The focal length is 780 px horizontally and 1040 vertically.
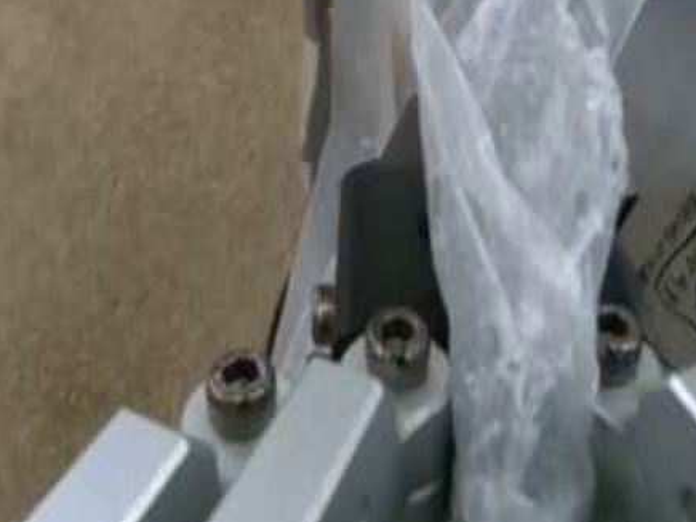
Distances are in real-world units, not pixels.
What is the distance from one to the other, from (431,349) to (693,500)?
0.034m

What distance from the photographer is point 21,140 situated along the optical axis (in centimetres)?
45.8

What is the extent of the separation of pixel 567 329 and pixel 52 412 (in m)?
0.352

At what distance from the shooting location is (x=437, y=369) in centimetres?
10.2

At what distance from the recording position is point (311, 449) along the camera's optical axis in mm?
81

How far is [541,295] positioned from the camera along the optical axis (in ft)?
0.319

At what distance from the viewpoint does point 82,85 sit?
47.4 centimetres

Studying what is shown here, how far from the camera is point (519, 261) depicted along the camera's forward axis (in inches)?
3.88

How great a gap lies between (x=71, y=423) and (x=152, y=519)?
34.2cm

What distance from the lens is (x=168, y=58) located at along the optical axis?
0.483 metres

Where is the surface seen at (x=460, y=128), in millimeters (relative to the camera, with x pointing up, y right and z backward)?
(14, 16, -105)

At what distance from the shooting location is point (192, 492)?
0.276ft

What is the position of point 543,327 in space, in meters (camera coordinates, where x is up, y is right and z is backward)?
(-0.006, 0.024, -0.096)

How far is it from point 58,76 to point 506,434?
0.438m

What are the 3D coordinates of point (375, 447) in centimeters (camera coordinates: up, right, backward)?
(-1.5, 0.3, -8.7)

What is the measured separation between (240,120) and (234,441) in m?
0.383

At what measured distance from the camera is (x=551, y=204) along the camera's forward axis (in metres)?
0.102

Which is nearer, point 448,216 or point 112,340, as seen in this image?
point 448,216
